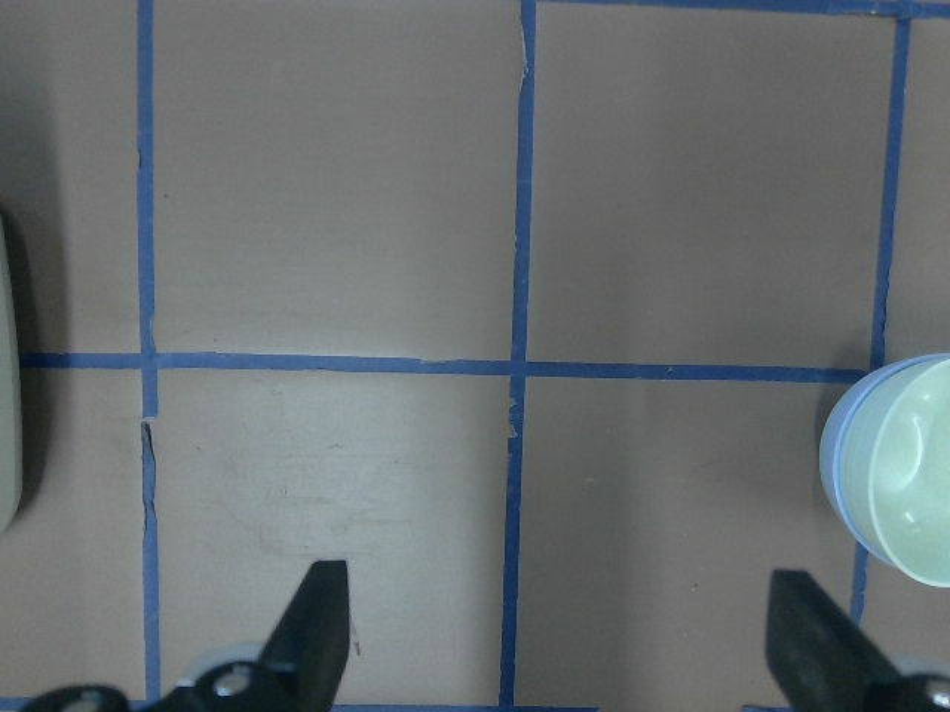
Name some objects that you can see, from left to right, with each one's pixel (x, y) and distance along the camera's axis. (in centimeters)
- white plastic object: [11, 460], 42.9 cm
- white plastic object: [885, 445], 44.8 cm

